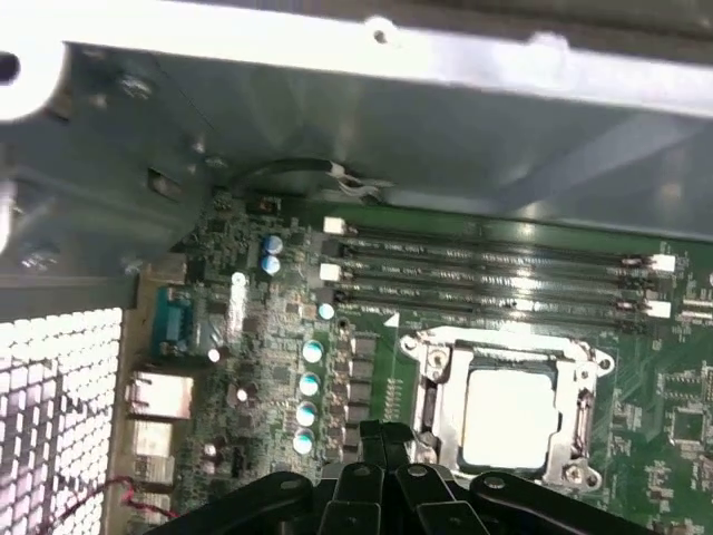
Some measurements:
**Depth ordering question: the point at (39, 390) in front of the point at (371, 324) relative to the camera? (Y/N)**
Y

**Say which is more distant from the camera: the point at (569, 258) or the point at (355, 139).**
the point at (569, 258)

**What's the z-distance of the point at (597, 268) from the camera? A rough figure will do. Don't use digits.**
two hundred eight millimetres

